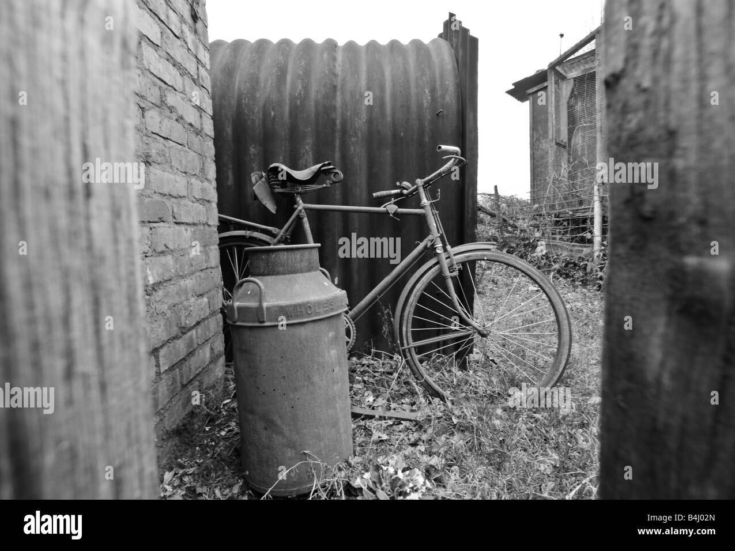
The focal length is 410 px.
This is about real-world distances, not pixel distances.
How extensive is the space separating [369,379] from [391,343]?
0.42m

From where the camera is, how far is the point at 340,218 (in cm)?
322

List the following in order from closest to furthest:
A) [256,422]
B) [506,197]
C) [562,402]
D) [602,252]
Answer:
[256,422] → [562,402] → [602,252] → [506,197]

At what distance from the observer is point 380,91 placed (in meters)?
3.22

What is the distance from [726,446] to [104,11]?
768 mm

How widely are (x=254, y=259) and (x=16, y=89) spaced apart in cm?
156

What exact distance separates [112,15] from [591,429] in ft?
8.33

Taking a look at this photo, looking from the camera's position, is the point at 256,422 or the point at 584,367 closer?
the point at 256,422

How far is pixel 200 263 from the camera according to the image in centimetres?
248

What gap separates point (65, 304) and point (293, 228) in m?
2.69

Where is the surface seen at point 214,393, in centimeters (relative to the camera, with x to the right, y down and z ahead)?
(-95, 73, 256)

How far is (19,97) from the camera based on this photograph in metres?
0.35

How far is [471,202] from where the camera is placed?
124 inches

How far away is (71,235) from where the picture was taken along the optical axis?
0.39 meters

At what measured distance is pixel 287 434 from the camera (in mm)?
1815

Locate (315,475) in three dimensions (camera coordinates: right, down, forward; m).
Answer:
(-0.23, 0.88, 1.81)

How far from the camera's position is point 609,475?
0.54 meters

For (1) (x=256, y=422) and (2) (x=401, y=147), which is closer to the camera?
(1) (x=256, y=422)

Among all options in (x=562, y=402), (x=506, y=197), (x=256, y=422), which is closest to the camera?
(x=256, y=422)

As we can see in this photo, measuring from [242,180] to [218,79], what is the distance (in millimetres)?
817

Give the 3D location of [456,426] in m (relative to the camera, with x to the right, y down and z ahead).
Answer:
(0.49, 0.84, 2.29)

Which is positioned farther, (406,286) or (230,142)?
(230,142)

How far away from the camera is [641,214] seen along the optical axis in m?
0.46
